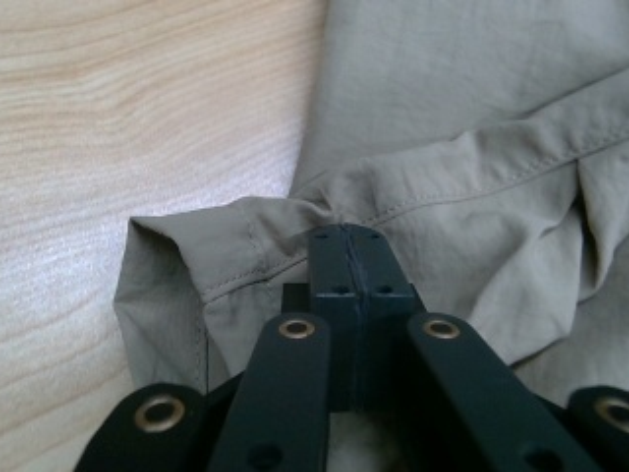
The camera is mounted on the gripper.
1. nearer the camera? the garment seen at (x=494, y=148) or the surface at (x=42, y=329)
The surface at (x=42, y=329)
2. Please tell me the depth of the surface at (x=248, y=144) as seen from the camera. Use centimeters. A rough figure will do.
12 cm
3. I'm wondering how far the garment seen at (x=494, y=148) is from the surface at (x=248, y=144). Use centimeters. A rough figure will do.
7 cm
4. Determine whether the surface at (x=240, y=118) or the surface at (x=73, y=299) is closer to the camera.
The surface at (x=73, y=299)
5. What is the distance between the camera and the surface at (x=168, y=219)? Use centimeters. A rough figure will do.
9 cm
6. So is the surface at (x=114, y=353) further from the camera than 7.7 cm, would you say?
Yes
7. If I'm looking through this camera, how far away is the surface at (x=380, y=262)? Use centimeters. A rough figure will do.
9 cm
